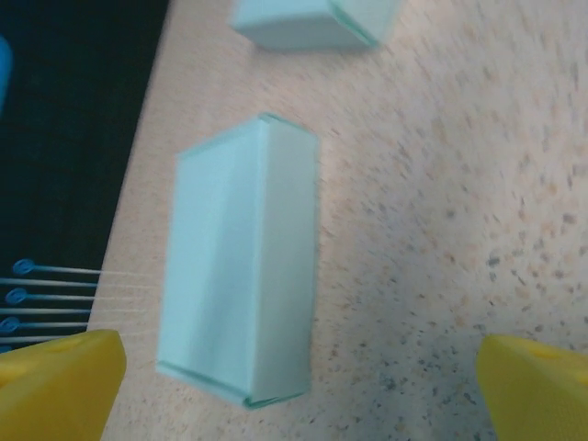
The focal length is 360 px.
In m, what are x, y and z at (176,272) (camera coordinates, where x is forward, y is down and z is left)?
(0.238, 0.035, 0.078)

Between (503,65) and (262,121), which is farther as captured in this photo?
(262,121)

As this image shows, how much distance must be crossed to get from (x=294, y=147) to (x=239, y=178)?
3.6 centimetres

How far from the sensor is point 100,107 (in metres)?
0.43

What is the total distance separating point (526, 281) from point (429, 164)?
0.07 m

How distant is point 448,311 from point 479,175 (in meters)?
0.06

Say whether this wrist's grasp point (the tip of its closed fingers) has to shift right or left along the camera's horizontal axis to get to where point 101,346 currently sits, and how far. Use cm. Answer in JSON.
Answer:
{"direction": "left", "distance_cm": 4.7}

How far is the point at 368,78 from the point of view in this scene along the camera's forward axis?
0.20 metres

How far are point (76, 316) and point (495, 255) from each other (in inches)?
19.88

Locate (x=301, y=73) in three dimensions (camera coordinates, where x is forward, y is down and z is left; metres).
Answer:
(0.245, -0.100, -0.005)

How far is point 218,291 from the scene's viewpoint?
0.20 m

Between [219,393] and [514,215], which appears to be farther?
[219,393]

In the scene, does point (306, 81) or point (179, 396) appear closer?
point (306, 81)

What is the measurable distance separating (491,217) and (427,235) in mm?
28

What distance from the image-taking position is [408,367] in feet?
0.52

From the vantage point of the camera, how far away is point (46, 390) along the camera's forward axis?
6.7 cm

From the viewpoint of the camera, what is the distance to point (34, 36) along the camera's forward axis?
1.236 ft

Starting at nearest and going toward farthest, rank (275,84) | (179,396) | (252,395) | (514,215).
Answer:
(514,215)
(252,395)
(275,84)
(179,396)

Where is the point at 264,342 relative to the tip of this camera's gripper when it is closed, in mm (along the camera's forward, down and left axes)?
(87, 27, 16)

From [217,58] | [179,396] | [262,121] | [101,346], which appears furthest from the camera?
[217,58]

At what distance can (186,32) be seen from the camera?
1.318ft

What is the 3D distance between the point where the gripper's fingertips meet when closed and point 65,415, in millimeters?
53

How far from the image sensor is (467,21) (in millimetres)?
165

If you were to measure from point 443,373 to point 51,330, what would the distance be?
488 millimetres

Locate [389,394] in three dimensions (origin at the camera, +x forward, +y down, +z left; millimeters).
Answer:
(162, 80, -44)

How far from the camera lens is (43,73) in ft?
1.27

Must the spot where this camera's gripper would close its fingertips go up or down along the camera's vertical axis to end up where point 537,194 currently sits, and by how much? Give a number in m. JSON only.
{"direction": "up", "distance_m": 0.044}
